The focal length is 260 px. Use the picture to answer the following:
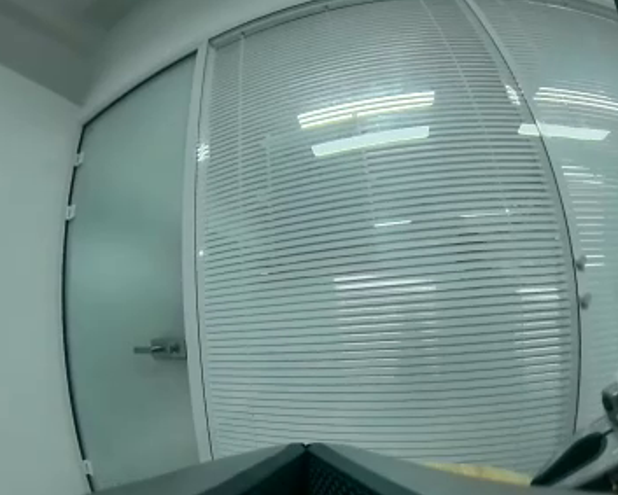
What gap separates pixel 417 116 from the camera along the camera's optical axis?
0.738 meters

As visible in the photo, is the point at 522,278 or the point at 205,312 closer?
the point at 522,278

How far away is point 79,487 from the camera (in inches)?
29.01

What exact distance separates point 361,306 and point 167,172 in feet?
2.794

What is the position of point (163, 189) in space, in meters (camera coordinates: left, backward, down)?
(0.536, -0.925, -0.234)

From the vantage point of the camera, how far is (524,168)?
0.628m

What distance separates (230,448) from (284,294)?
20.55 inches

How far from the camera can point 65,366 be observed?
0.942 metres

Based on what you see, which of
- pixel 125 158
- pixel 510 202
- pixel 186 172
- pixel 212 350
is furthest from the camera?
pixel 125 158

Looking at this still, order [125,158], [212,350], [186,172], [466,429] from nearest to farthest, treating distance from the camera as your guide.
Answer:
1. [466,429]
2. [212,350]
3. [186,172]
4. [125,158]

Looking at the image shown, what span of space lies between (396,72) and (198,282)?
2.997 ft

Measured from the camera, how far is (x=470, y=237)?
628 mm

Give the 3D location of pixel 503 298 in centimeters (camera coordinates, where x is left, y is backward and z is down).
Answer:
(-48.6, -57.2, 10.6)

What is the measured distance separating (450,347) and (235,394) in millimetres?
613

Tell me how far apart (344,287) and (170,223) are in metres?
0.644

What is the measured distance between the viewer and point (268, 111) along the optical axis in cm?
87.0

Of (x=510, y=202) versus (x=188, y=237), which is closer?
(x=510, y=202)

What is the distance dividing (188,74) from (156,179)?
1.673ft

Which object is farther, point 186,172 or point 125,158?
point 125,158

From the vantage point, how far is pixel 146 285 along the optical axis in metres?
0.862

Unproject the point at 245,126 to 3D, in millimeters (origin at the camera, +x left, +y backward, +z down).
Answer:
(207, -879, -417)

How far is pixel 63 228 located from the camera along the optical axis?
3.638 ft

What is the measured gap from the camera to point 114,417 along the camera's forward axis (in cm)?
80.6
